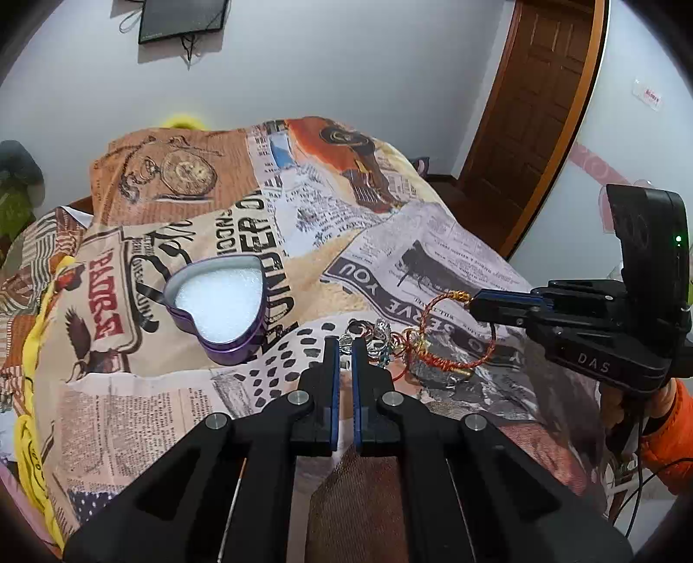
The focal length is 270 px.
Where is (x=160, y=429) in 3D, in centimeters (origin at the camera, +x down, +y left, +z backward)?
(11.2, 13.9, -13.6)

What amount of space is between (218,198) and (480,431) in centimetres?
54.3

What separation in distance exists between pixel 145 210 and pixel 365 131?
1.47 metres

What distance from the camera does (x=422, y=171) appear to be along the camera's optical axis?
60.49 inches

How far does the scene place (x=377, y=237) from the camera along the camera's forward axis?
0.30m

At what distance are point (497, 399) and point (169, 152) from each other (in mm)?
660

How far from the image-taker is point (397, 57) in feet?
3.82

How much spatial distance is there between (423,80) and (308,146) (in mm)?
1338

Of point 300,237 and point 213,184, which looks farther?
point 213,184

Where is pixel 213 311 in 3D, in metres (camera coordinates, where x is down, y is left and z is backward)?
(0.028, 0.116, -0.209)

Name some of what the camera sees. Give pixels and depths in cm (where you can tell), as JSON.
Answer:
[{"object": "wooden door", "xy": [532, 108], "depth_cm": 122.7}, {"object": "small silver ring", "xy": [346, 340]}, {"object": "purple heart-shaped tin", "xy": [221, 303], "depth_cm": 21.6}]

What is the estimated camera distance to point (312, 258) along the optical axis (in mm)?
288

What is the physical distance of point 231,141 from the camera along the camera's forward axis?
608 millimetres

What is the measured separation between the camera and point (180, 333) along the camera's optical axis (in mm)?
210

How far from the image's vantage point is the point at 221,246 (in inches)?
11.12

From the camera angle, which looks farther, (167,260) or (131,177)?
(131,177)

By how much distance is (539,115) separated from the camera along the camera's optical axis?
120.4 cm

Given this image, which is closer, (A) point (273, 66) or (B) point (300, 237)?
(B) point (300, 237)
